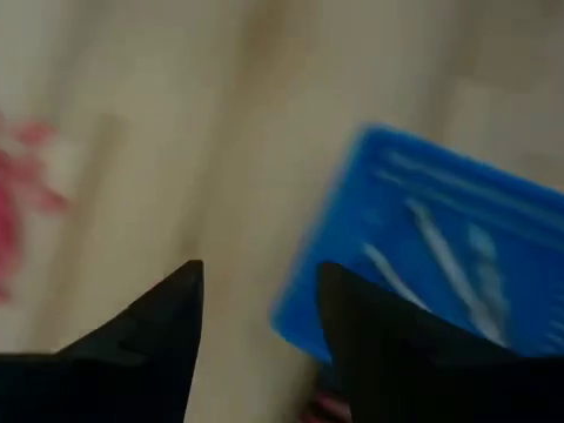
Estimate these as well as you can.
Work out how far left or right the blue tray located at (543, 228) is from the claw. Measure in meters. Leave out the unit. Positive means right. -> 0.148
From the fingertips, how far forward (along the gripper axis) is the blue tray located at (543, 228) in meters? Leave out the unit. -> 0.082
